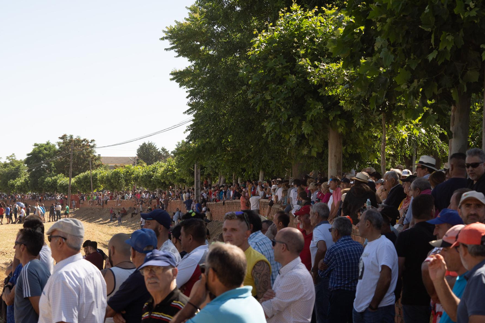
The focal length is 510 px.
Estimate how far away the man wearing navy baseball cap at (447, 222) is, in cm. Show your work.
Endpoints: (433, 234), (460, 216)
Physical size ≈ 27.4 cm
Size in the image = √((460 - 433)² + (234 - 216)²) = 32 px
Depth = focal length × physical size / size in the image = 510 × 27.4 / 32 = 436.7 cm
